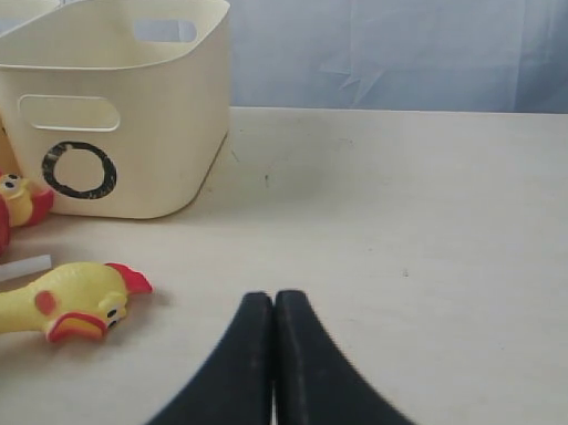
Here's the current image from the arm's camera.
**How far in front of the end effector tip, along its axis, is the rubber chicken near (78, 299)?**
Roughly 20.2 cm.

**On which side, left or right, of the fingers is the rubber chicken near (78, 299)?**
Looks like left.

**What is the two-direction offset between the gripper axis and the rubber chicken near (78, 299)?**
Move the gripper 12.2 cm left and 11.8 cm down.

